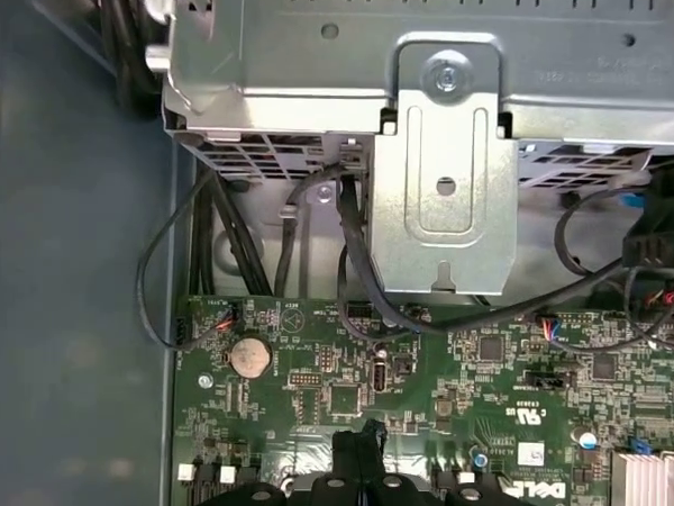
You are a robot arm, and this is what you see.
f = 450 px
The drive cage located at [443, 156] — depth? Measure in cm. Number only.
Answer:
15.0
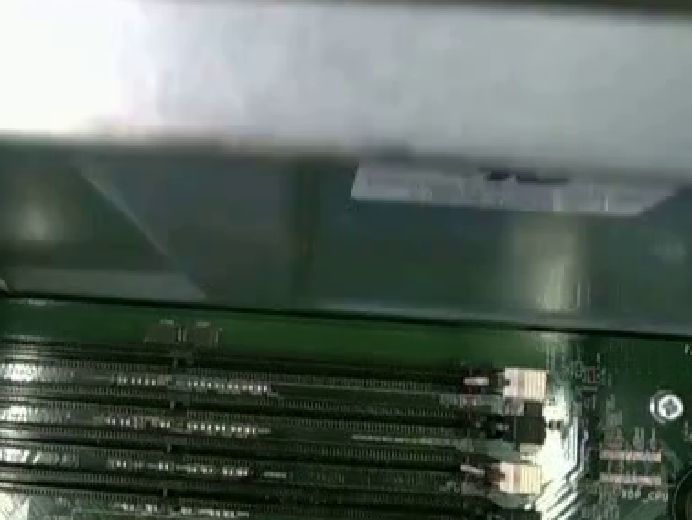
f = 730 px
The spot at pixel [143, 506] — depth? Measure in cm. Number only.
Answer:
16.7
